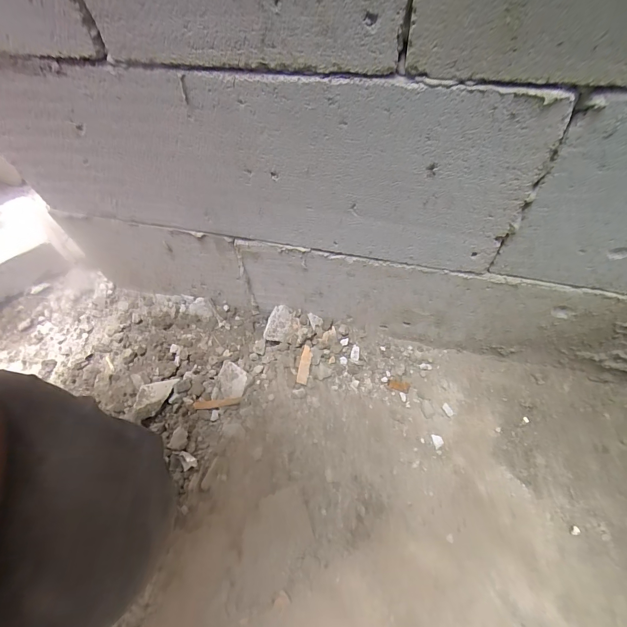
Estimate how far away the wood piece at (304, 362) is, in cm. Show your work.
Edges: (308, 345), (301, 384)
Real size: about 6.2 cm
Apparent size = sqrt((308 - 301)^2 + (384 - 345)^2) = 40 px
Focal length: about 350 px
Depth = focal length * real size / apparent size = 350 * 6.2 / 40 = 54.2 cm
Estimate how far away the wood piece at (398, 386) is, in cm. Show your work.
Edges: (387, 383), (409, 388)
Real size: about 3.6 cm
Apparent size = sqrt((409 - 387)^2 + (388 - 383)^2) = 23 px
Depth = focal length * real size / apparent size = 350 * 3.6 / 23 = 54.8 cm
